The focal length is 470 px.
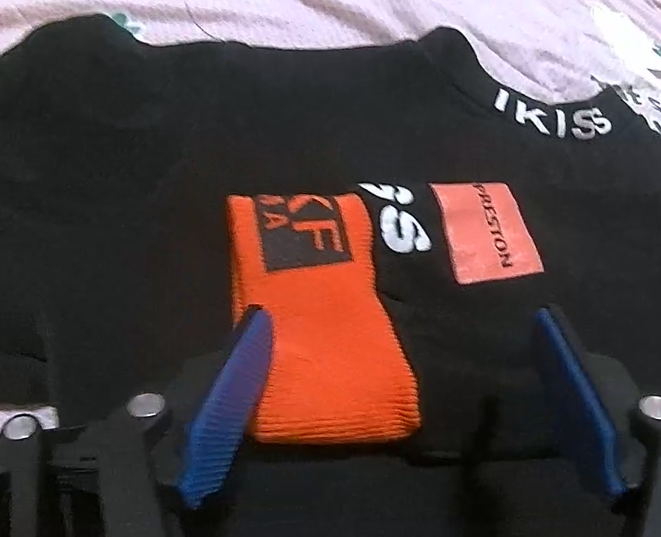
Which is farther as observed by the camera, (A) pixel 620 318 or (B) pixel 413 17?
(B) pixel 413 17

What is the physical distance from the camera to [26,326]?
125 millimetres

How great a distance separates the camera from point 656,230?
0.21 metres

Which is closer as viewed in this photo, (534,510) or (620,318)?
(534,510)

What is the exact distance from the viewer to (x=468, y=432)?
0.14m

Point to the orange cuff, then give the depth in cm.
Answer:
(324, 322), 14.8 cm

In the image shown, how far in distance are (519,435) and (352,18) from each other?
0.24m

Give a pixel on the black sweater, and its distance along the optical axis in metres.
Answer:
(113, 201), 0.150 metres

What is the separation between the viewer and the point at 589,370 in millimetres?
82

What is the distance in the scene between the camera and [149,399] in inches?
3.25

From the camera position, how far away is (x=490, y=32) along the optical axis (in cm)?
28.4

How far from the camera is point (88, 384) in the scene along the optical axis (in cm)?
11.7

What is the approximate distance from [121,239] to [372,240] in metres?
0.09

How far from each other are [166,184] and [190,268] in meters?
0.03

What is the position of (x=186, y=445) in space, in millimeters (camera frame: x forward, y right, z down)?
(74, -25, 31)

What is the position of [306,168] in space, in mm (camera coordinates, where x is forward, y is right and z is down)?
(175, -9, -38)

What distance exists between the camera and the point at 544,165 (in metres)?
0.22

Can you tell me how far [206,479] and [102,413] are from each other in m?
0.06

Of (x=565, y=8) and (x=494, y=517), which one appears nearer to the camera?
(x=494, y=517)
